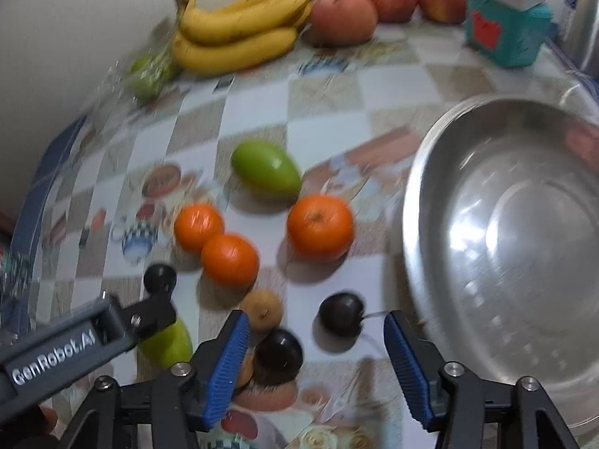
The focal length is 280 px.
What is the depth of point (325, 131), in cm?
20.4
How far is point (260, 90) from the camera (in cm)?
23.9
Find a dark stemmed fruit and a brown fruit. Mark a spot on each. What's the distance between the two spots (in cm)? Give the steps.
Dark stemmed fruit: pixel (340, 312), depth ≈ 14.0 cm
Brown fruit: pixel (262, 309), depth ≈ 14.7 cm
Offset across the image ≈ 4.2 cm
Depth offset = 14.7 - 14.0 = 0.7 cm
Total distance = sqrt(offset across the image^2 + depth offset^2) = sqrt(4.2^2 + 0.7^2) = 4.3 cm
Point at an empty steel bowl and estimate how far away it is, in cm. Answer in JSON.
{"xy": [545, 250], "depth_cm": 13.7}
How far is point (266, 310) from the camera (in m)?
0.147
